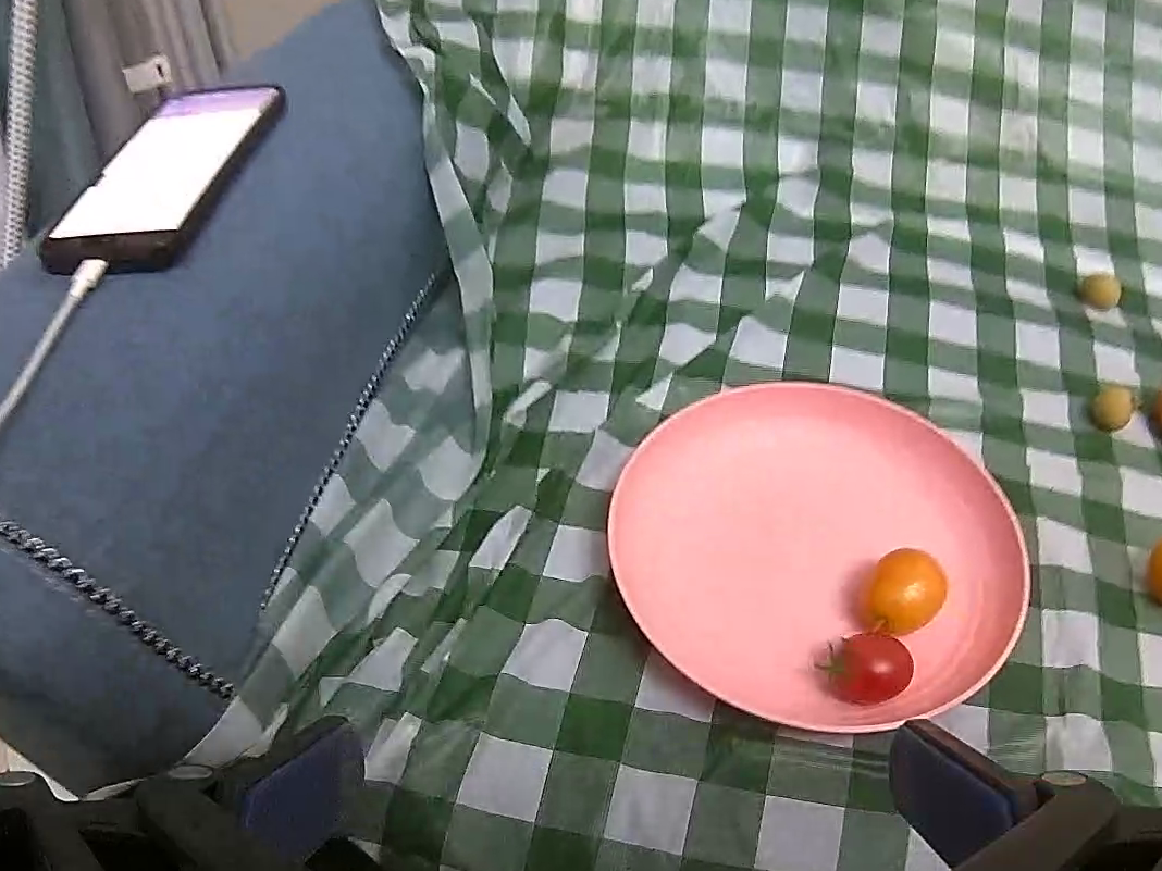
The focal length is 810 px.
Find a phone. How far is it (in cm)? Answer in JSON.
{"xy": [164, 176], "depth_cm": 30.2}
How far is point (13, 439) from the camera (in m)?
0.220
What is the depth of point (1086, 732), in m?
0.313
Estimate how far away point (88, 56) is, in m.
0.572
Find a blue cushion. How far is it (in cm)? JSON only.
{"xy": [143, 478], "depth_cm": 24.8}
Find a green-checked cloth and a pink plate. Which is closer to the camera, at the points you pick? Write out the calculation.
Green-checked cloth: pixel (872, 76), depth: about 55.8 cm
Pink plate: pixel (741, 500), depth: about 39.6 cm
Depths: 39.6 < 55.8
Answer: pink plate
